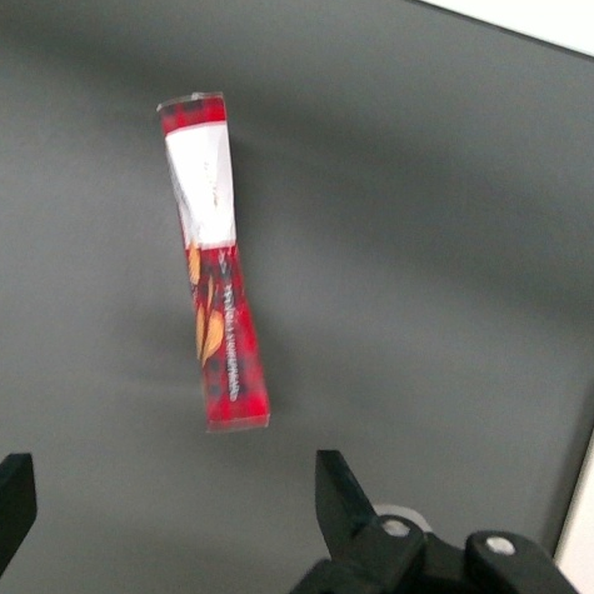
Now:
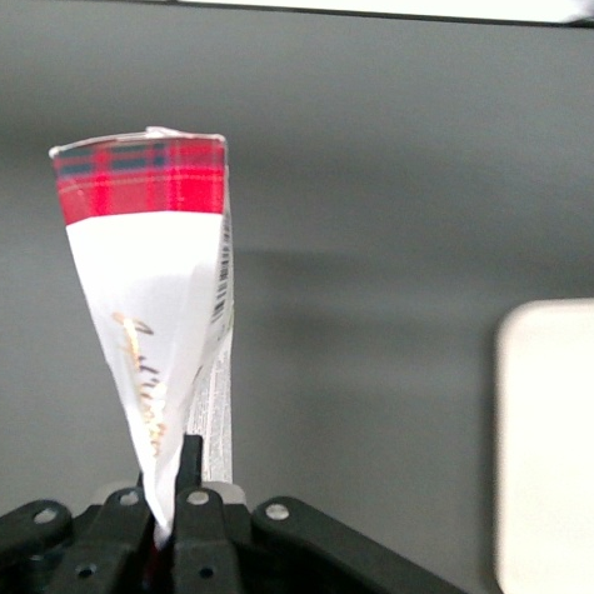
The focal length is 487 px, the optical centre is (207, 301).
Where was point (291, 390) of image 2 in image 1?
[401, 394]
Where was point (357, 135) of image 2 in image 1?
[530, 170]
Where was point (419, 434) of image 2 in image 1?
[506, 463]
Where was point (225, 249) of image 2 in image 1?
moved
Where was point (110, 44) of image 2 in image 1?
[323, 21]
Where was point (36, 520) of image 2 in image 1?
on the gripper
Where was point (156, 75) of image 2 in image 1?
[359, 63]
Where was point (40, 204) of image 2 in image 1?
hidden
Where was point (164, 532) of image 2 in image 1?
moved
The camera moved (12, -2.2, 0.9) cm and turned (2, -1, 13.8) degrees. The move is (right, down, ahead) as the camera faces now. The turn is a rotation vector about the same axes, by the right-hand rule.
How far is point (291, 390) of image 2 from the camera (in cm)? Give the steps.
Match in image 1: (401, 394)
Lens distortion: small
With the camera's turn undone = (401, 394) rotated by (-2, 1, -13.8) degrees = (431, 362)
Disparity in x = 431 − 291 = 140 px
Pixels from centre = 431 − 207 = 224 px
Depth = (focal length × move right − pixels from centre × move ahead) / disparity = (487 × 12 − 224 × 0.9) / 140 = (5844 − 201.6) / 140 = 5642.4 / 140 = 40.3 cm
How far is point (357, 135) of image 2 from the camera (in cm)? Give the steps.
Match in image 1: (530, 170)
Lens distortion: small
With the camera's turn undone = (530, 170) rotated by (-2, 1, -13.8) degrees = (500, 113)
Disparity in x = 500 − 357 = 143 px
Pixels from centre = 500 − 207 = 293 px
Depth = (focal length × move right − pixels from centre × move ahead) / disparity = (487 × 12 − 293 × 0.9) / 143 = (5844 − 263.7) / 143 = 5580.3 / 143 = 39.0 cm
